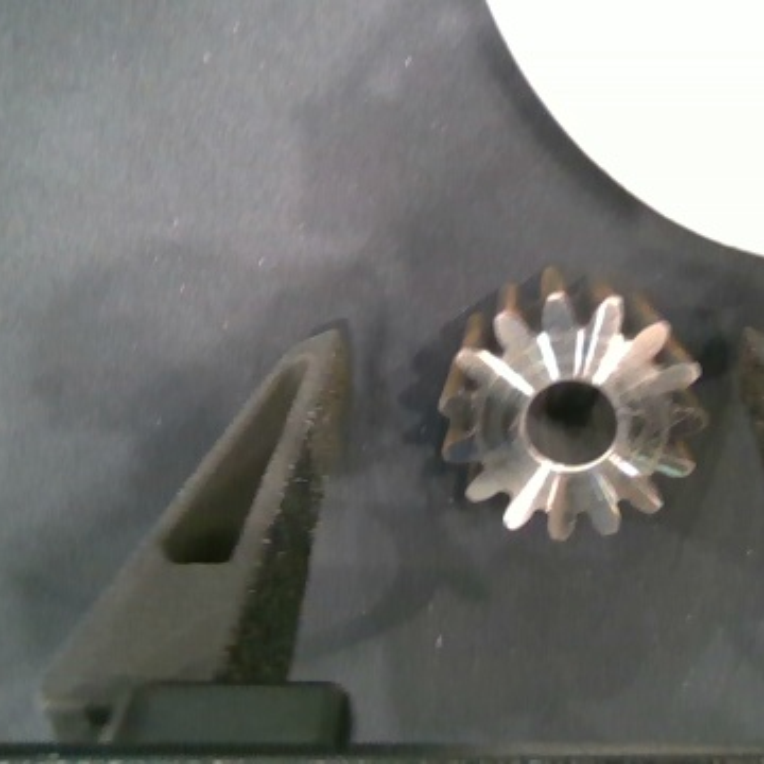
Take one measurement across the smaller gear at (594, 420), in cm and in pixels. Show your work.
True size ≈ 4.1 cm
Opposite edges: (452, 371), (691, 454)
Size in pixels = √((691 − 452)² + (454 − 371)²) = 253 px
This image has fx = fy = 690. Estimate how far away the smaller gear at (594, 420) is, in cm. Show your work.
Distance from the camera = focal length × true size / size in pixels = 690 × 4.1 / 253 = 11.2 cm
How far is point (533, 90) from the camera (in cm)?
11.6
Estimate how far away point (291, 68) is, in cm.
11.8
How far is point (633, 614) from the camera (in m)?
0.149
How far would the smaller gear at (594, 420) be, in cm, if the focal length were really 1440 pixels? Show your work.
Distance from the camera = focal length × true size / size in pixels = 1440 × 4.1 / 253 = 23.3 cm
